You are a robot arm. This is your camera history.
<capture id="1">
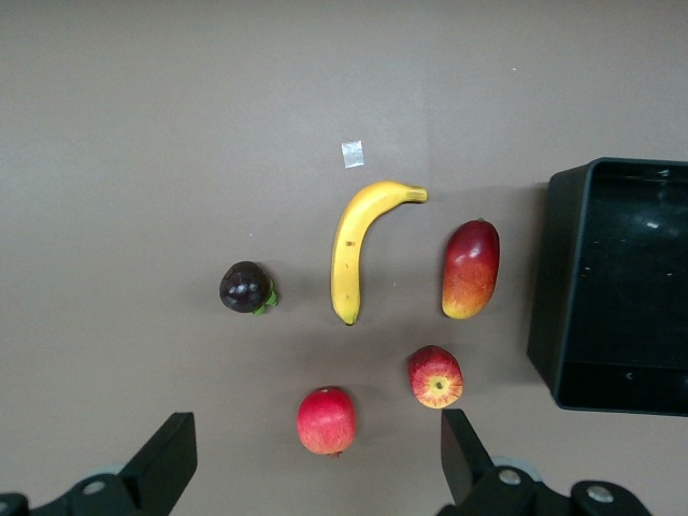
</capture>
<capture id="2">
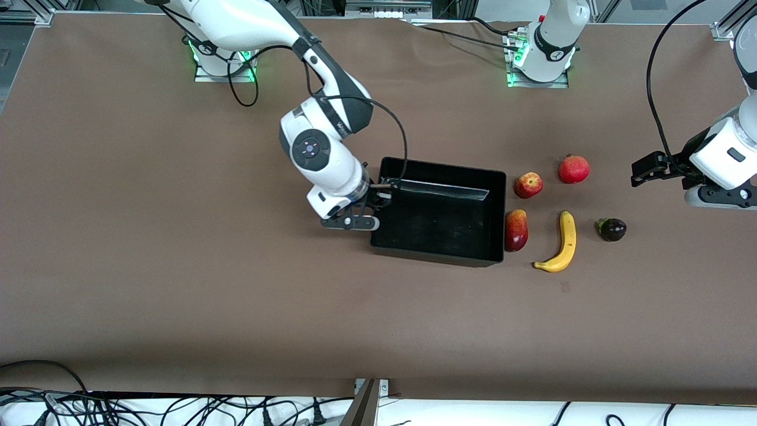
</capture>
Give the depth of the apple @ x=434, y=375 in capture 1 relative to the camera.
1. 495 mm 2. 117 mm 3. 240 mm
1
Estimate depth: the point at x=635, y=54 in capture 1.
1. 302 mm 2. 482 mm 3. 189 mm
2
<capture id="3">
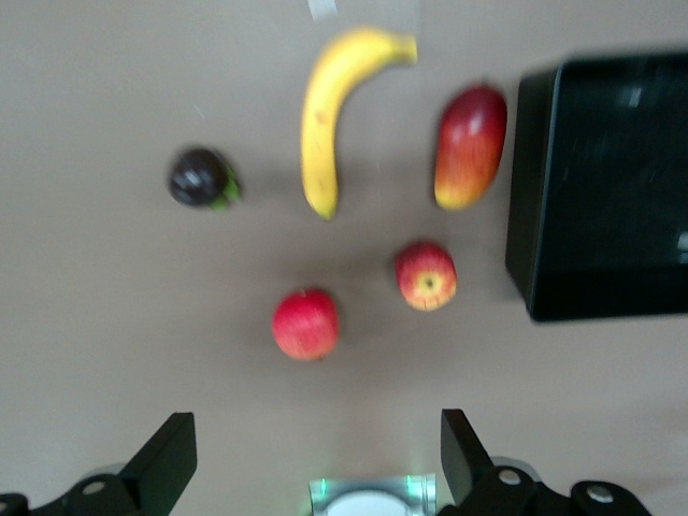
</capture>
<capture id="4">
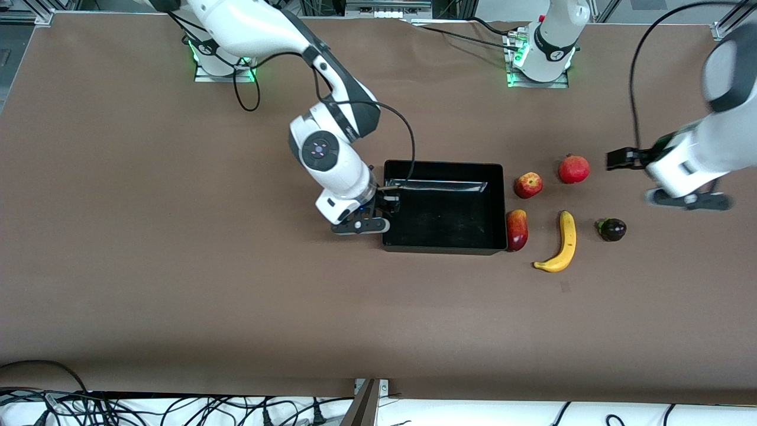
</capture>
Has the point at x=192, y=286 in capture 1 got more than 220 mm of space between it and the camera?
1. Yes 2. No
1
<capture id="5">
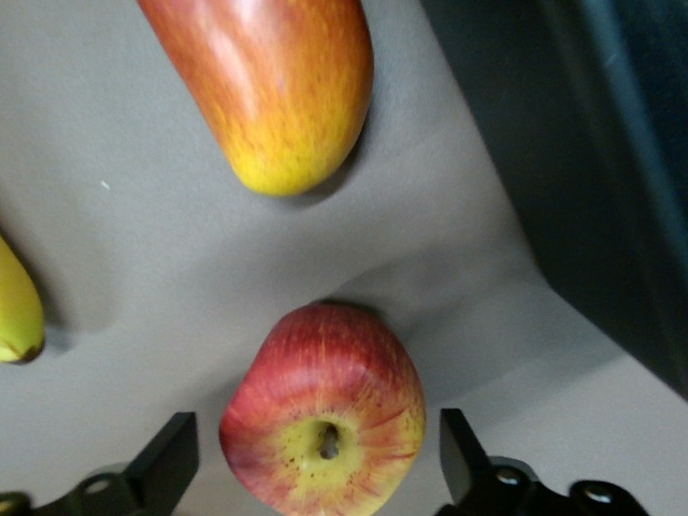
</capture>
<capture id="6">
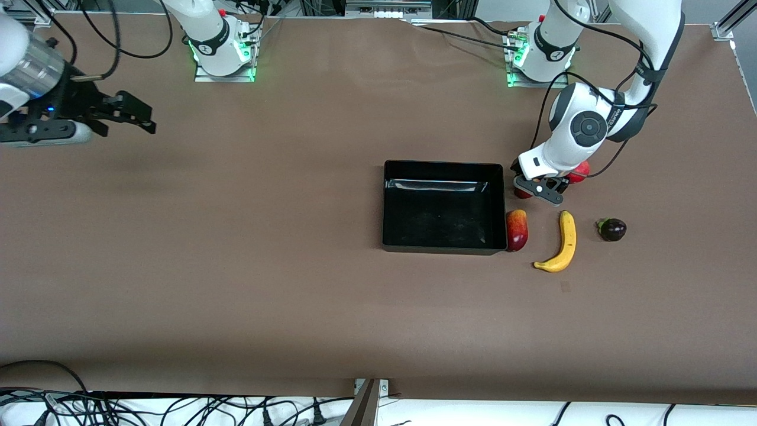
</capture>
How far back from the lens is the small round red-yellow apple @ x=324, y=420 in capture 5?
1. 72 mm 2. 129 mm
2
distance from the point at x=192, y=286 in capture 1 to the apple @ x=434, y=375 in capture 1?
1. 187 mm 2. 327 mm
2
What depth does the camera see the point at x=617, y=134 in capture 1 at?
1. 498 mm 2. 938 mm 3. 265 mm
1
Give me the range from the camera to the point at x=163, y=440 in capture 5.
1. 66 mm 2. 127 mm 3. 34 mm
2
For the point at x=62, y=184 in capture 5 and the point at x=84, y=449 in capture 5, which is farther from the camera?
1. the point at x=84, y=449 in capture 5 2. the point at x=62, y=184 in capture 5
1
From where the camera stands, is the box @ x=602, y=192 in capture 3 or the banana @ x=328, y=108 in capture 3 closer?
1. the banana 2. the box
1
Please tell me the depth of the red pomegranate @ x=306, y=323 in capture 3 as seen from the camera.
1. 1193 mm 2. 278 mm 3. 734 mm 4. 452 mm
4
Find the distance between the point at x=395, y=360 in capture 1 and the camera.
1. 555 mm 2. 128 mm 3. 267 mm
1
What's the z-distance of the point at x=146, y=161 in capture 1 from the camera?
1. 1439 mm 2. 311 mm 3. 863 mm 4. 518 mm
4
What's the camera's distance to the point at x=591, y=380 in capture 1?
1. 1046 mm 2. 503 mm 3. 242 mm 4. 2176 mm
2
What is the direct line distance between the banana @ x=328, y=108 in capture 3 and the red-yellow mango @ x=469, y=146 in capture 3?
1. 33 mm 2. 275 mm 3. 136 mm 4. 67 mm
3
